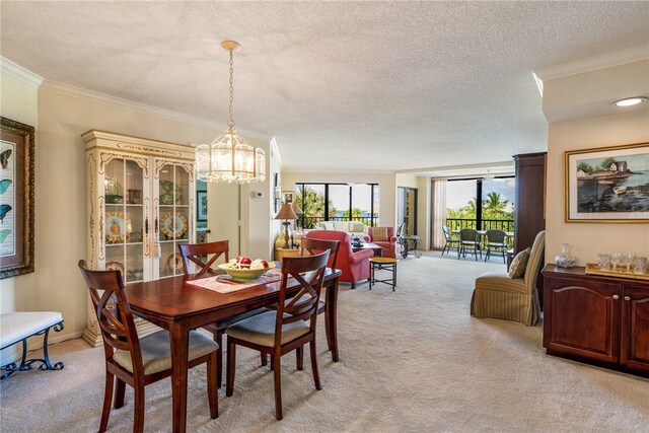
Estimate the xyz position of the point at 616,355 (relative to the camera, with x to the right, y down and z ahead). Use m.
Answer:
(2.24, 1.07, 2.47)

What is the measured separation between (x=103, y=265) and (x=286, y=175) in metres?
6.39

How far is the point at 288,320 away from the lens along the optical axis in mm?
2088

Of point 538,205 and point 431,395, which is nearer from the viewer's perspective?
point 431,395

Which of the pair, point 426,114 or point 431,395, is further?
point 426,114

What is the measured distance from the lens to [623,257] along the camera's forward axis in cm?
261

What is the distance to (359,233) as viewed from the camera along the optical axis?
8.63 m

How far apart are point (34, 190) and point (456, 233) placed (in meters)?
9.05

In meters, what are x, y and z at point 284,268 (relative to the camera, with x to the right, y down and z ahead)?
(-0.24, 0.31, 1.95)

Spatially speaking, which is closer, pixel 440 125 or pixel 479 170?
pixel 440 125

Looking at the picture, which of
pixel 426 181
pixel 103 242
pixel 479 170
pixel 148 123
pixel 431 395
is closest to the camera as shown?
pixel 431 395

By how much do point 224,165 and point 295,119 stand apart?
1.96m

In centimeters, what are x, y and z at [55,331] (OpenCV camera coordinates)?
(-245, 104, 292)

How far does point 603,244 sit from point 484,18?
2212 millimetres

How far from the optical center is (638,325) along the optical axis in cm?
237

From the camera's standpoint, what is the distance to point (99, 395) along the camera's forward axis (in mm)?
2188

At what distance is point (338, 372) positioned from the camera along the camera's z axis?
2.52 meters

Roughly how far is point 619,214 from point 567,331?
42.1 inches

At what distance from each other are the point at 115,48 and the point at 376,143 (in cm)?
407

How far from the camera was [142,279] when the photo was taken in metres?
3.32

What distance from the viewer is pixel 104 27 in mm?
2018

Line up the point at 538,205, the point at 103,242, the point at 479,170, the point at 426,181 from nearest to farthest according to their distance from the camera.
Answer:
the point at 103,242 < the point at 538,205 < the point at 479,170 < the point at 426,181

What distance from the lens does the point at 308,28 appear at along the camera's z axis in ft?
6.61
